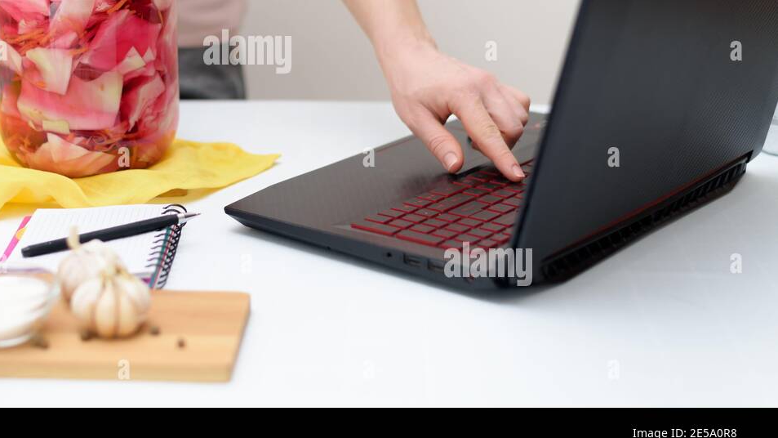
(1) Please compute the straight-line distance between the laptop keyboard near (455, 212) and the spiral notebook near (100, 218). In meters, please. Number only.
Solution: 0.28
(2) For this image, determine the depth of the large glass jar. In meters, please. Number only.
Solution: 1.29
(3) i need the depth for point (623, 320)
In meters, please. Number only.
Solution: 1.13
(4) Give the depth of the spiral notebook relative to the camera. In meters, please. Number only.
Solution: 1.28
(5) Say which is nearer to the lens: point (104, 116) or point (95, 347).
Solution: point (95, 347)
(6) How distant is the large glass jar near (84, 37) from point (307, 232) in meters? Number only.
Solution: 0.24
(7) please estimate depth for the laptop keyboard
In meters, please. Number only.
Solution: 1.25
